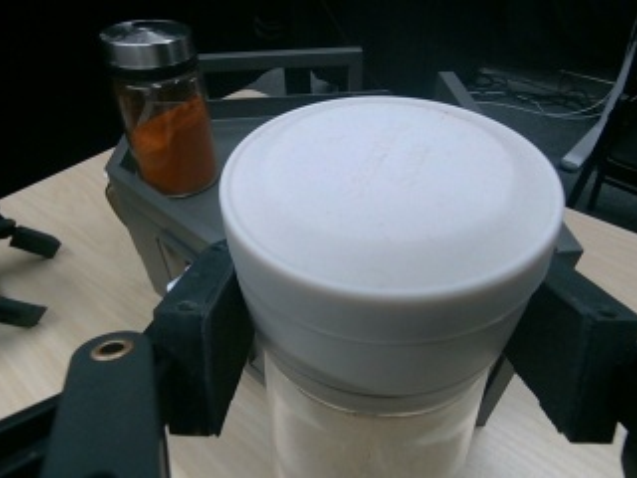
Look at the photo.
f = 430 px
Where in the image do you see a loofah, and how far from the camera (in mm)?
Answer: This photo doesn't show any loofah.
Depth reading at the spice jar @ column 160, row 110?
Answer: ~268 millimeters
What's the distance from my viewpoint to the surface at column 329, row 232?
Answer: ~64 millimeters
